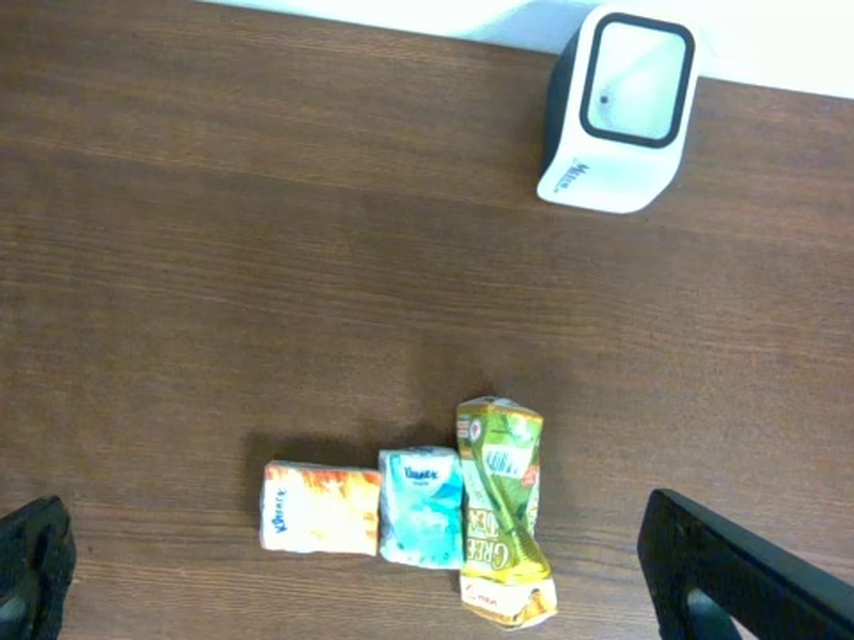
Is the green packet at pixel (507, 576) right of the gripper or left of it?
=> Looks like right.
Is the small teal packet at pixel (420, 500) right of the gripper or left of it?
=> Looks like right.
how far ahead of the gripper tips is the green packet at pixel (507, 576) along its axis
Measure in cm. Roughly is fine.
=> About 17 centimetres, forward only.
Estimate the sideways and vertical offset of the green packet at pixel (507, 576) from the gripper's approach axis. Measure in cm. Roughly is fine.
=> Aligning the claw with the green packet at pixel (507, 576) in the gripper frame takes 9 centimetres right and 22 centimetres down.
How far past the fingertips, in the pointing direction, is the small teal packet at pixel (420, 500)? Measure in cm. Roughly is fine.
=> 21 centimetres or so.
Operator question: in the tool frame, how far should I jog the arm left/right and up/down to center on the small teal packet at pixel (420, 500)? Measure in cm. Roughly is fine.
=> Move the gripper 4 centimetres right and 19 centimetres down.
